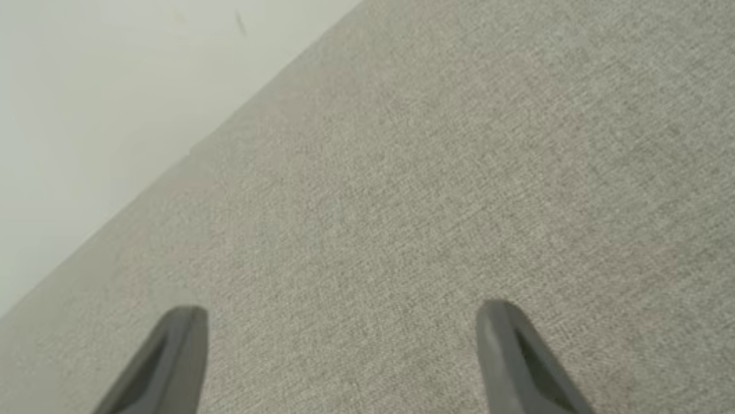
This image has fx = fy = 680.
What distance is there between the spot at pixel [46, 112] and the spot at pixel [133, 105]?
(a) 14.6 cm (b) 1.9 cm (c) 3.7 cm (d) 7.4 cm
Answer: (d) 7.4 cm
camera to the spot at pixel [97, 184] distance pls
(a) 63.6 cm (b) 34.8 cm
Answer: (a) 63.6 cm
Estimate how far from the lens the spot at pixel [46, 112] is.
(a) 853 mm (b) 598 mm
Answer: (b) 598 mm
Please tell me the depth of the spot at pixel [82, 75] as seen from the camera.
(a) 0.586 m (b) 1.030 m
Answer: (a) 0.586 m
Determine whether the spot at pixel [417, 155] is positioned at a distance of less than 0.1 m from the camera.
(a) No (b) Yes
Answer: (a) No
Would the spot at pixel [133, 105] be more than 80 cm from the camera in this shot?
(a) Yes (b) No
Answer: (b) No
